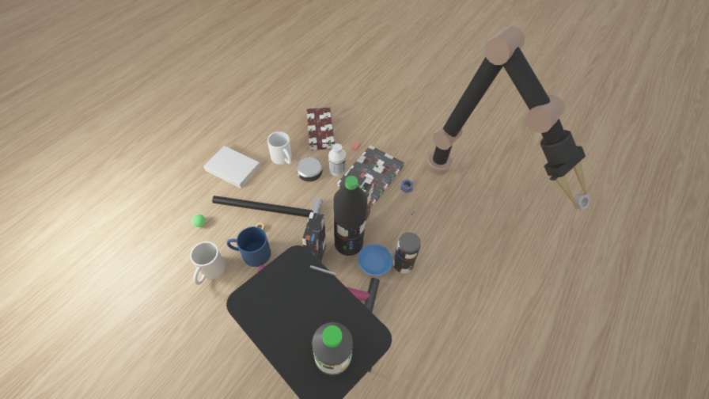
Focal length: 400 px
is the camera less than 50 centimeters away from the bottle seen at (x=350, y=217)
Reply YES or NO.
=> NO
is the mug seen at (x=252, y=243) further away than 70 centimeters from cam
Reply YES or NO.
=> YES
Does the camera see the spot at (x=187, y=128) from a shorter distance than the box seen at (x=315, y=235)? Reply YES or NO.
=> NO
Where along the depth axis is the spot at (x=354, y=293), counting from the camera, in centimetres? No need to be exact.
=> 111
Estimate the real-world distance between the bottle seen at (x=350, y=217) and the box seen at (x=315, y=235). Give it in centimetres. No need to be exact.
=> 10
